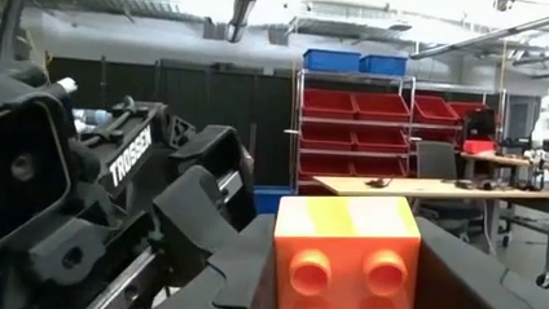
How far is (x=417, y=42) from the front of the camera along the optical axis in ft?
16.326

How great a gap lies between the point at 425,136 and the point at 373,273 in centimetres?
431.6

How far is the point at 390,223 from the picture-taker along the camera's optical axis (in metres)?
0.090

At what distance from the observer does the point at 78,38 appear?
15.734 ft

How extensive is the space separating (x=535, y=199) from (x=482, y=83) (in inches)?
94.63

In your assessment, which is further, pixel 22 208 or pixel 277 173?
pixel 277 173

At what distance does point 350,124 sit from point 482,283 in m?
3.889

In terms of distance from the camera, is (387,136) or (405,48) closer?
(387,136)

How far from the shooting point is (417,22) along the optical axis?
476.6 centimetres

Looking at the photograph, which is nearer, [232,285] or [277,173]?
[232,285]

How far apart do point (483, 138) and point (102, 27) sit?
14.043 feet

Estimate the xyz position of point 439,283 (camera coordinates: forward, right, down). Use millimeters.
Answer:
(78, 32, 25)

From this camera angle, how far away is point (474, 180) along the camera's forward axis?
345.4cm

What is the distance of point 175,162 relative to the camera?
0.187m

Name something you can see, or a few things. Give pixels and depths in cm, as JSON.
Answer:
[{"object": "orange brick", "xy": [346, 291], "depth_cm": 8.7}]

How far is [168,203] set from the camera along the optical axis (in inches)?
6.14

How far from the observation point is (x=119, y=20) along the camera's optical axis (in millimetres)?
4865

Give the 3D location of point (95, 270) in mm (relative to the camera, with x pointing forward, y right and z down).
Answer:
(158, -65, 43)
